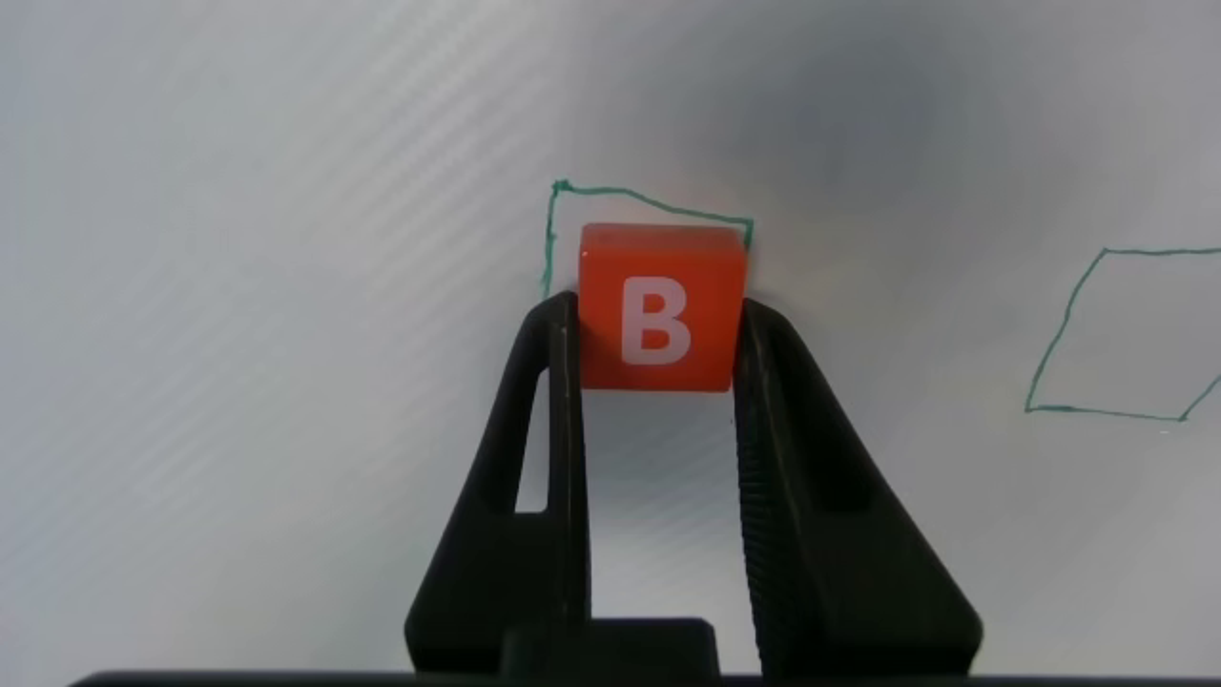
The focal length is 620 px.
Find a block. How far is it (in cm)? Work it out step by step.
Pixel: (662, 273)
Endpoints: (662, 226), (662, 390)
Size in pixels = 390 - 226 = 164 px
True size: about 3.2 cm
Depth = focal length * true size / size in pixels = 620 * 3.2 / 164 = 12.1 cm
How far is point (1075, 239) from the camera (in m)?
0.122
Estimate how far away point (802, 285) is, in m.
0.129
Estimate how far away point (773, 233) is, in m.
0.124
